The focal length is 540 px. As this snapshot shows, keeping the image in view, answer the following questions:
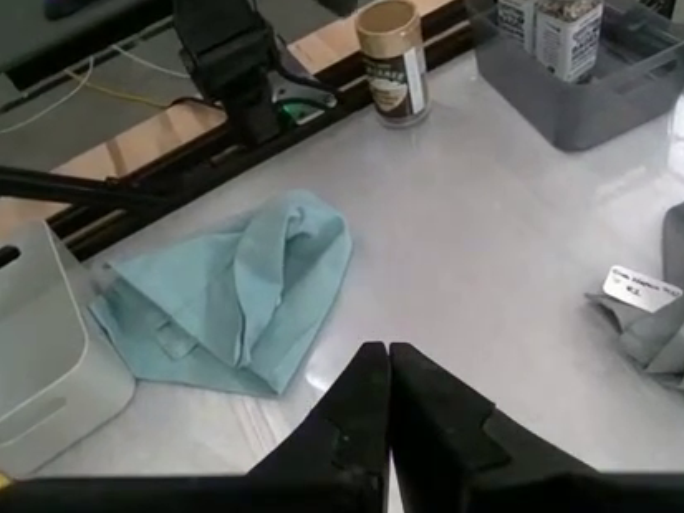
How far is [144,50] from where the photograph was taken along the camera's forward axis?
8.767 ft

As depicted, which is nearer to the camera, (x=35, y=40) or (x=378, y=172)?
(x=378, y=172)

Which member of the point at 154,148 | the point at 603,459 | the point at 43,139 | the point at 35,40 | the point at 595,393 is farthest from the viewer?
the point at 43,139

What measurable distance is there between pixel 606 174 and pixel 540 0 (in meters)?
0.172

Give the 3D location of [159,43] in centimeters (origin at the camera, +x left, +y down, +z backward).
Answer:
(90.6, -105.6, -267.7)

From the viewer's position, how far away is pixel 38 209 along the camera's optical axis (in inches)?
25.11

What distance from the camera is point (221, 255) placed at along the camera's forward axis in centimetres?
48.6

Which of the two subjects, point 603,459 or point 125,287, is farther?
point 125,287

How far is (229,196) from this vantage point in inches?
22.58

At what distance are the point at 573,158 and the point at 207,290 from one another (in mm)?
354

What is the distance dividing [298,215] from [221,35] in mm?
182

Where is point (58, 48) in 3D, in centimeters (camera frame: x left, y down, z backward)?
(42.8, -31.3, -81.0)

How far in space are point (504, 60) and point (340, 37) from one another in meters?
0.249

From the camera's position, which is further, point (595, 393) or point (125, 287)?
point (125, 287)

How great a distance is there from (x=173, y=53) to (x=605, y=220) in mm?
2545

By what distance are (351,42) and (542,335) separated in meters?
0.456

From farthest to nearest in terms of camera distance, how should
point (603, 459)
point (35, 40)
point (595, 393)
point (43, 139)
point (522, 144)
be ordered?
point (43, 139) → point (35, 40) → point (522, 144) → point (595, 393) → point (603, 459)

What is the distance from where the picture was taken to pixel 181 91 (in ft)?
7.681

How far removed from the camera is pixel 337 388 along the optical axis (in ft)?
0.266

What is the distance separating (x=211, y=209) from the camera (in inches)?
22.36

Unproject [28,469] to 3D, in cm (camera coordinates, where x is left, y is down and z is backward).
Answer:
(25.3, 17.2, -42.3)

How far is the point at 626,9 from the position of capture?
1.657ft

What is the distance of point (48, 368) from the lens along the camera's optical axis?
473 millimetres
